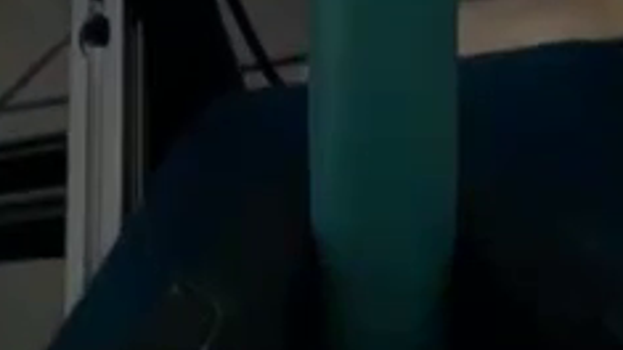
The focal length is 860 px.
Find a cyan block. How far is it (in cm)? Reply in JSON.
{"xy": [383, 112], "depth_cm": 8.5}
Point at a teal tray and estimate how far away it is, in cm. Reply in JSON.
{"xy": [576, 192], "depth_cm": 20.7}
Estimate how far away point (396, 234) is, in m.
0.085
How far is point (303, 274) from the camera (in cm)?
8.3
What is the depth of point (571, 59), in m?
0.225
